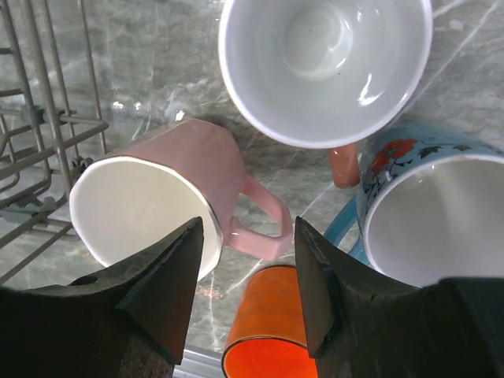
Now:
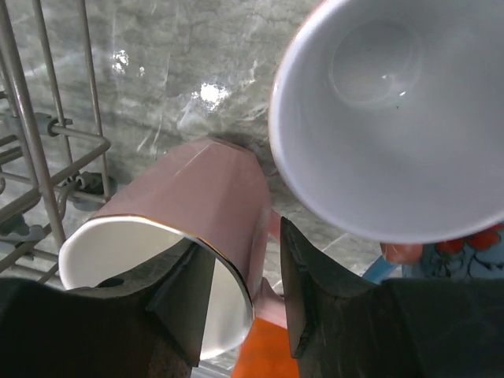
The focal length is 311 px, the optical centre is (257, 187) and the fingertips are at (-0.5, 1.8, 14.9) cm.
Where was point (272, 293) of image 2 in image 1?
[241, 226]
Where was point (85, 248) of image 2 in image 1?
[92, 193]
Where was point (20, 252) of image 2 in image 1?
[36, 220]
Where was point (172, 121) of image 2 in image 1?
[160, 110]
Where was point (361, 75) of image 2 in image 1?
[307, 52]
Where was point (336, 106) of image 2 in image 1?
[290, 78]
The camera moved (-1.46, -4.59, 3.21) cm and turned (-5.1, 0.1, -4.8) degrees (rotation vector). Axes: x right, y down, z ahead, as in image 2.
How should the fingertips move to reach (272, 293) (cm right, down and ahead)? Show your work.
In image 1: (241, 226)
Lens distortion: small
Without the rotation = (241, 226) rotated by (5.1, -0.1, 4.8) degrees = (239, 197)
Shift in y = 197 - 293 = -96 px
Pixels from centre = 197 - 187 = 10 px
Depth = (focal length * move down - pixels from centre * move ahead) / shift = (311 * (-4.59) - 10 * 3.21) / (-96) = (-1427.49 - 32.1) / (-96) = -1459.59 / (-96) = 15.2 cm
Right of the camera = (x - centre x) * depth / focal length = (272 - 257) * 15.2 / 311 = 0.7 cm
Down from the camera = (y - centre y) * depth / focal length = (293 - 187) * 15.2 / 311 = 5.2 cm
From the fingertips = (right, down, depth) - fingertips = (0.7, 5.2, 15.2) - (-0.5, 1.8, 14.9) = (1.2, 3.4, 0.3) cm
Would the fingertips close on that exact spot? no
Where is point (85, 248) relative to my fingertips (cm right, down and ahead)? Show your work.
In image 1: (92, 193)
Lens distortion: small
Without the rotation = (92, 193) rotated by (5.1, -0.1, 4.8) degrees = (92, 151)
Shift in y = 151 - 248 = -97 px
Pixels from centre = 151 - 187 = -36 px
Depth = (focal length * move down - pixels from centre * move ahead) / shift = (311 * (-4.59) - (-36) * 3.21) / (-97) = (-1427.49 - (-115.56)) / (-97) = -1311.93 / (-97) = 13.5 cm
Right of the camera = (x - centre x) * depth / focal length = (85 - 257) * 13.5 / 311 = -7.5 cm
Down from the camera = (y - centre y) * depth / focal length = (248 - 187) * 13.5 / 311 = 2.6 cm
From the fingertips = (right, down, depth) - fingertips = (-7.5, 2.6, 13.5) - (-0.5, 1.8, 14.9) = (-7.0, 0.8, -1.4) cm
Would the fingertips close on that exact spot? no
